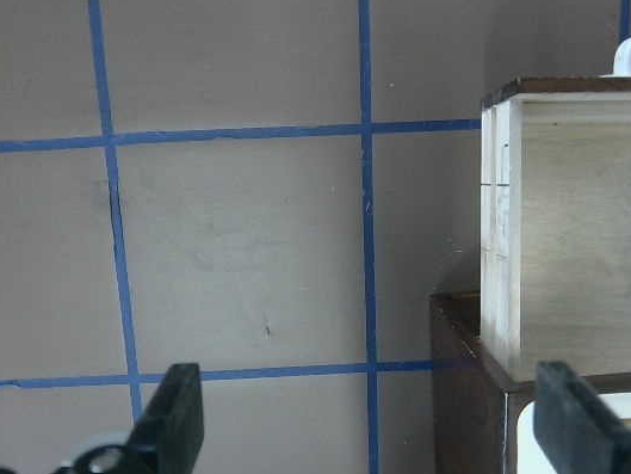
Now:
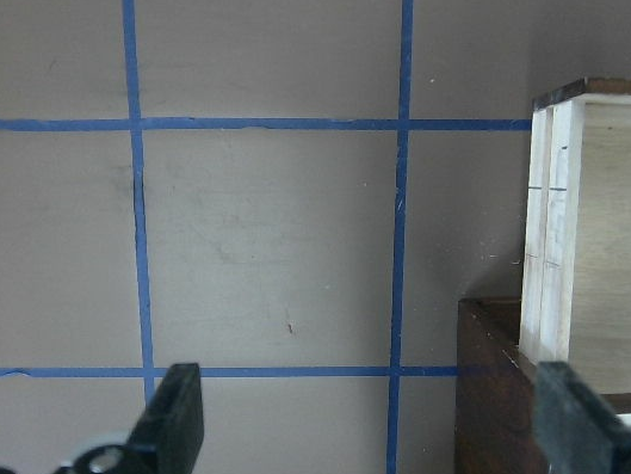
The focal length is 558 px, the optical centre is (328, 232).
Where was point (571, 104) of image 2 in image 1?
[509, 104]
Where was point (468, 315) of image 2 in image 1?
[436, 310]
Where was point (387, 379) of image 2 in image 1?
[364, 375]
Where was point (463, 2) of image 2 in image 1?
[417, 9]
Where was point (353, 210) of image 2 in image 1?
[323, 213]
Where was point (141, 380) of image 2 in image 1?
[127, 387]
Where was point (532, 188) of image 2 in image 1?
[483, 184]
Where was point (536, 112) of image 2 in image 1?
[483, 112]
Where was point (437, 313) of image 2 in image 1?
[409, 309]
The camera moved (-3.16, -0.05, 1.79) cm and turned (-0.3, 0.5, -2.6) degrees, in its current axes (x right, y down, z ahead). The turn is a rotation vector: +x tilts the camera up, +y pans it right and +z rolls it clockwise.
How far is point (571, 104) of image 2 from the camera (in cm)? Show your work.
Same point in image 1: (509, 104)
Lens distortion: small
Without the rotation = (509, 104) rotated by (0.3, -0.5, 2.6) degrees = (510, 110)
Parallax in x = 510 − 571 = -61 px
Pixels from centre = 510 − 328 = 182 px
Depth = (focal length × move right − pixels from centre × move ahead) / parallax = (558 × (-3.16) − 182 × 1.79) / (-61) = (-1763.28 − 325.78) / (-61) = -2089.06 / (-61) = 34.2 cm
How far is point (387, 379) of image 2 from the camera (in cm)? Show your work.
Same point in image 1: (364, 375)
Lens distortion: small
Without the rotation = (364, 375) rotated by (0.3, -0.5, 2.6) degrees = (353, 373)
Parallax in x = 353 − 387 = -34 px
Pixels from centre = 353 − 328 = 25 px
Depth = (focal length × move right − pixels from centre × move ahead) / parallax = (558 × (-3.16) − 25 × 1.79) / (-34) = (-1763.28 − 44.75) / (-34) = -1808.03 / (-34) = 53.2 cm
